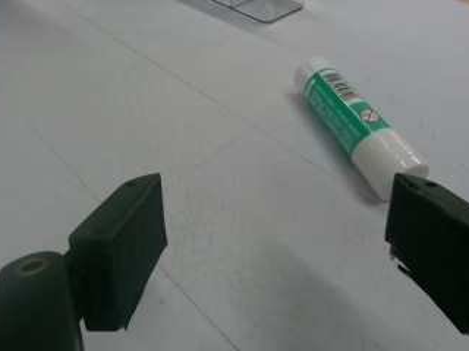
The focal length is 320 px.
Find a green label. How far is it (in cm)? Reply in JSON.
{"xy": [349, 117], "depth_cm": 16.5}
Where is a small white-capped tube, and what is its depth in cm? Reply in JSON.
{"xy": [383, 155], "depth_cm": 14.8}
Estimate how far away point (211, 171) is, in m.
0.17
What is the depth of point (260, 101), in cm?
20.6
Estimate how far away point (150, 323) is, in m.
0.12
